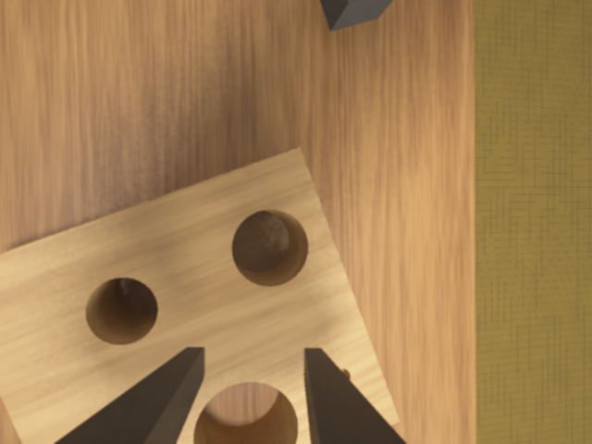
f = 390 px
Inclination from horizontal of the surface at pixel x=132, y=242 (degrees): 0°
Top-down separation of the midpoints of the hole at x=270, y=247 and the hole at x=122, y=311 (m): 0.07 m
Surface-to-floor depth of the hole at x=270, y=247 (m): 0.05 m
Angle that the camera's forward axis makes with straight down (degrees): 12°
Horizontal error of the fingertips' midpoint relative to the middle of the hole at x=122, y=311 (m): 0.05 m
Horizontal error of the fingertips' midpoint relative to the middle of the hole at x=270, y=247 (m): 0.04 m
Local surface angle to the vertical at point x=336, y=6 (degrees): 0°
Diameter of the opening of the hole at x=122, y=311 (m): 0.03 m
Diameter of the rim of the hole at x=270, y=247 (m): 0.03 m
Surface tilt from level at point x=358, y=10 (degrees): 90°
